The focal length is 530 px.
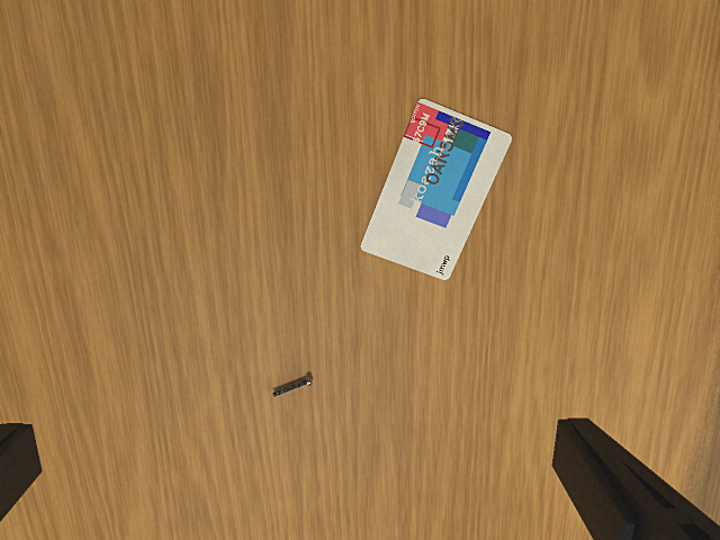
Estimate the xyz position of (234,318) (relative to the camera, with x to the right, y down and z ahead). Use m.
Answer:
(-0.072, 0.028, 0.303)

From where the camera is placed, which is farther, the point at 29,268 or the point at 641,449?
the point at 641,449

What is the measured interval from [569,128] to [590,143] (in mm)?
14

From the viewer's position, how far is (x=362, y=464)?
1.099 ft

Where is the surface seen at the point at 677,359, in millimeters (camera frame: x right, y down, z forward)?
(193, 54, 321)

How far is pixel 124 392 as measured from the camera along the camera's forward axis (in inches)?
12.35

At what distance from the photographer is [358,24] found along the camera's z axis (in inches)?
10.20

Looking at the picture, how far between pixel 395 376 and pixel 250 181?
141 mm

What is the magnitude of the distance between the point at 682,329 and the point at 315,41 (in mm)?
266

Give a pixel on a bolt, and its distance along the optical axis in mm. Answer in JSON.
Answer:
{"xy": [294, 386], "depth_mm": 313}

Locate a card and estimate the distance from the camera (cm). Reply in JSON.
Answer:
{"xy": [434, 189], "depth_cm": 28.4}

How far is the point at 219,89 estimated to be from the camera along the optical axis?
26.6 cm

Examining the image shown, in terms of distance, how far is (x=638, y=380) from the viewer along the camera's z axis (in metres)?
0.324

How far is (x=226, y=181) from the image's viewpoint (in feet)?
0.916

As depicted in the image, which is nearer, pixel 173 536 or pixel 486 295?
pixel 486 295

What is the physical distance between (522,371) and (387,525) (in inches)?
5.43

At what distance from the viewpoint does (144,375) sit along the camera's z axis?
1.020ft

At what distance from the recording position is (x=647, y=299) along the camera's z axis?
12.15 inches

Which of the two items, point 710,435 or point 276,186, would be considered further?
point 710,435
